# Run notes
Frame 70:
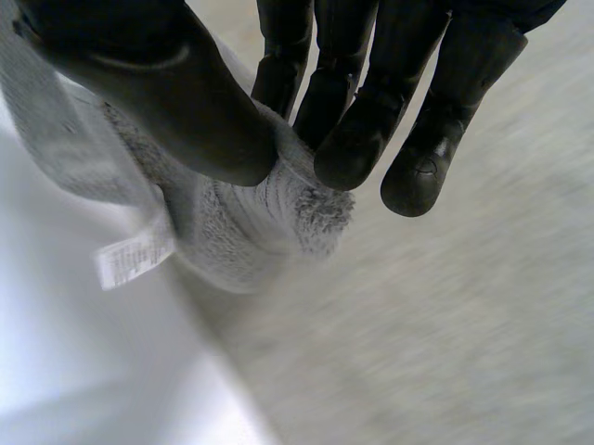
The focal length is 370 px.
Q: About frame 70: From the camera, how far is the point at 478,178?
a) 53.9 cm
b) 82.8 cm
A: a)
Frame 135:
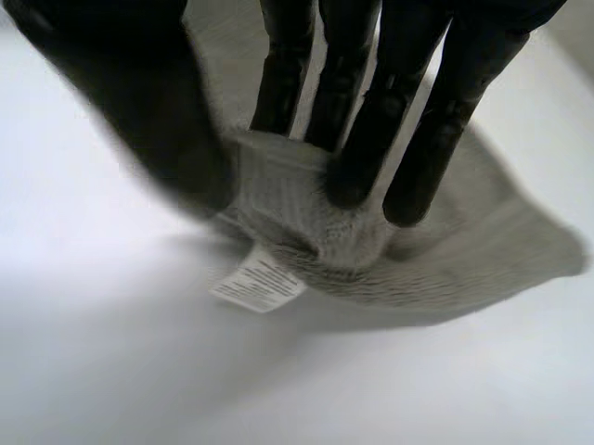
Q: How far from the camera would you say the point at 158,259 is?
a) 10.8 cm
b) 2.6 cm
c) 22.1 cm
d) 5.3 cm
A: c)
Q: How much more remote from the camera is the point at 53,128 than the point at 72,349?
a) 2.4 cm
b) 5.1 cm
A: b)
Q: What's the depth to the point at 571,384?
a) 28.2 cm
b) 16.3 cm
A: a)
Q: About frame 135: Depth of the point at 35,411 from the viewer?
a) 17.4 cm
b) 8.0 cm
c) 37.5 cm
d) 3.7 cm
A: a)
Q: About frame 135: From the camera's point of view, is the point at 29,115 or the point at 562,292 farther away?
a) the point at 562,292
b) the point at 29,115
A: a)
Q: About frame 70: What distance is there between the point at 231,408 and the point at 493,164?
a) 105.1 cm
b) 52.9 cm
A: b)
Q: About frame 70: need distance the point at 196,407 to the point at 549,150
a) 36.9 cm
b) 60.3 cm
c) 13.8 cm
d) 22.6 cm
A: b)
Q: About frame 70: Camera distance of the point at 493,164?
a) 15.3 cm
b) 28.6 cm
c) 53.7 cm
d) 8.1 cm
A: c)
